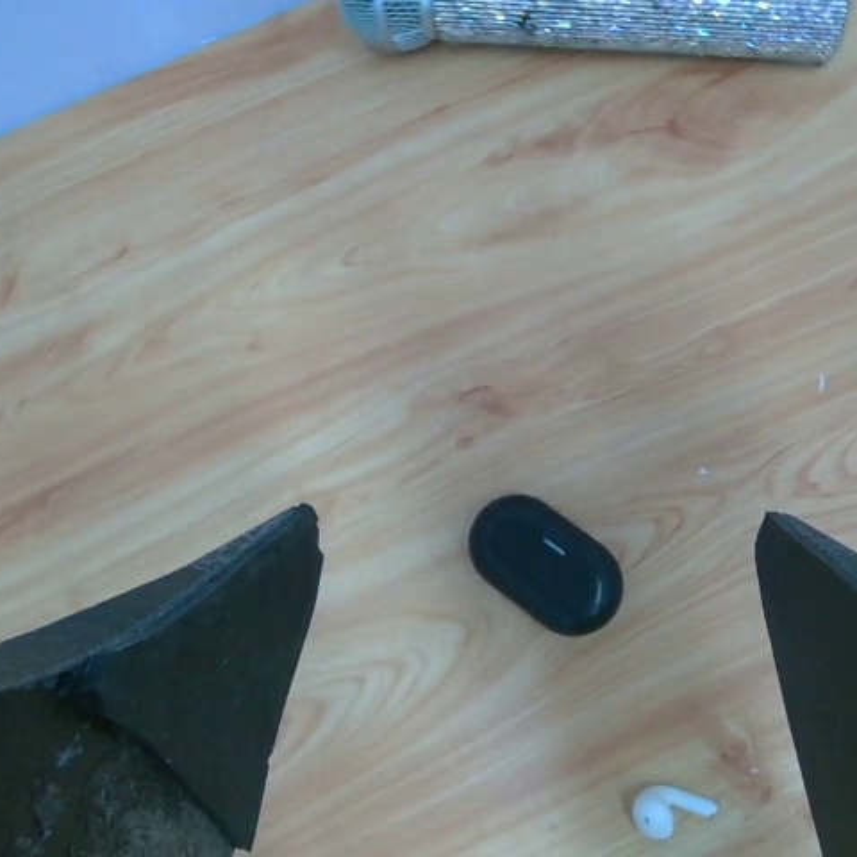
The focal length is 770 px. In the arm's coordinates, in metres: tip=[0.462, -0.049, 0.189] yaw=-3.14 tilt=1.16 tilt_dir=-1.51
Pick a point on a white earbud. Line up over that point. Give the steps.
White earbud: at (654, 804)
Where the gripper would land: (584, 585)
Error right in the picture ≈ 0.025 m
Error up in the picture ≈ -0.080 m
Picture right, in the arm's axes = (cos(yaw), sin(yaw)) = (cos(-3.14), sin(-3.14)) = (-1.000, -0.002)
Picture up, in the arm's axes = (-sin(yaw), cos(yaw)) = (0.002, -1.000)
Move = error right × picture right + error up × picture up = 0.025 × (-1.000, -0.002) + (-0.080) × (0.002, -1.000) = (-0.025, 0.080) m
Target = tip + move = (0.462, -0.049) + (-0.025, 0.080) = (0.437, 0.031) m
Distance to move = √((-0.025)² + 0.080²) = 0.084 m
Lined up before moving (within 0.02 m)? 0.084 ≥ 0.02, so no
